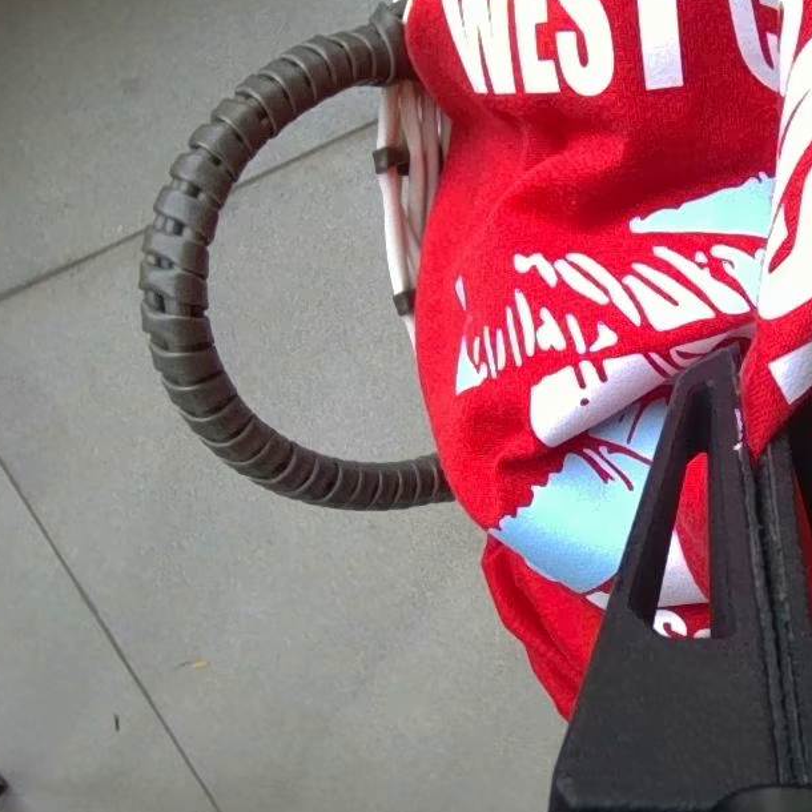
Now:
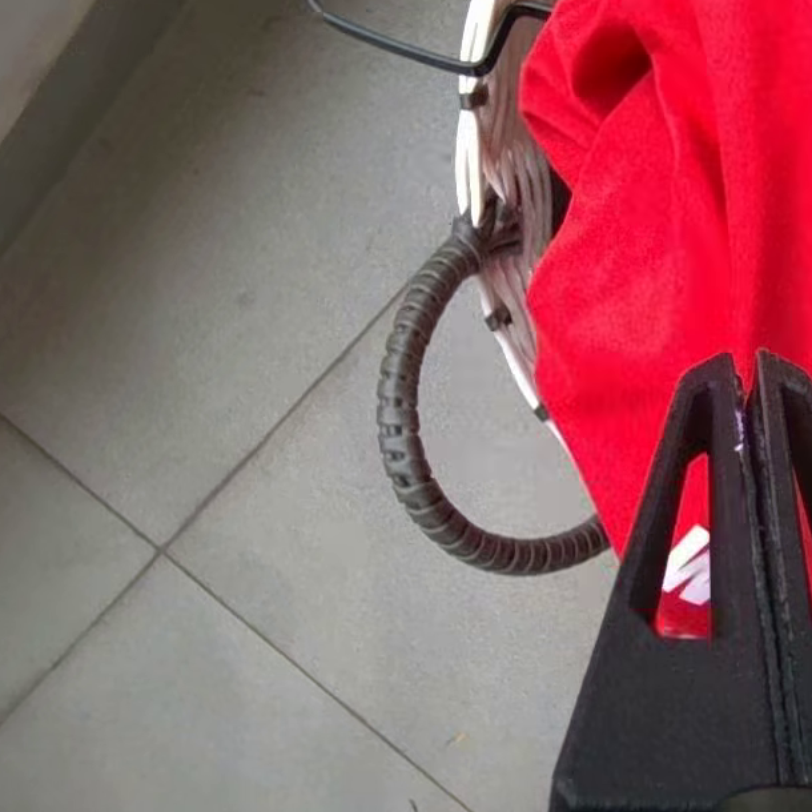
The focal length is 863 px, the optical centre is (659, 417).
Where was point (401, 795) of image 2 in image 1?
[106, 706]
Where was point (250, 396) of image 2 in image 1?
[98, 197]
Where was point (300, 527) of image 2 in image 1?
[100, 367]
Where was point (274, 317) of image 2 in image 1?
[160, 120]
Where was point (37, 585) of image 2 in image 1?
out of view
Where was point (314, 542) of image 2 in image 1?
[111, 390]
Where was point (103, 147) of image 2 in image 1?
out of view
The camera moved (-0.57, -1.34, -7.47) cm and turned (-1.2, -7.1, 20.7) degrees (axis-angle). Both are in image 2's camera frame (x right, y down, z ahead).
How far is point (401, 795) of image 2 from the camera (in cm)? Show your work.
In image 1: (106, 706)
Lens distortion: small
Without the rotation = (106, 706) rotated by (1.2, 7.1, -20.7) degrees = (370, 816)
Parallax in x = 370 - 401 = -31 px
Pixels from centre = 370 - 659 = -289 px
Depth = (focal length * move right - pixels from centre * move ahead) / parallax = (863 * (-0.57) - (-289) * (-7.47)) / (-31) = (-491.91 - 2158.83) / (-31) = -2650.74 / (-31) = 85.5 cm
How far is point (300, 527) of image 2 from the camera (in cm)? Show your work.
In image 1: (100, 367)
Lens distortion: small
Without the rotation = (100, 367) rotated by (1.2, 7.1, -20.7) degrees = (253, 522)
Parallax in x = 253 - 300 = -47 px
Pixels from centre = 253 - 659 = -406 px
Depth = (focal length * move right - pixels from centre * move ahead) / parallax = (863 * (-0.57) - (-406) * (-7.47)) / (-47) = (-491.91 - 3032.82) / (-47) = -3524.73 / (-47) = 75.0 cm
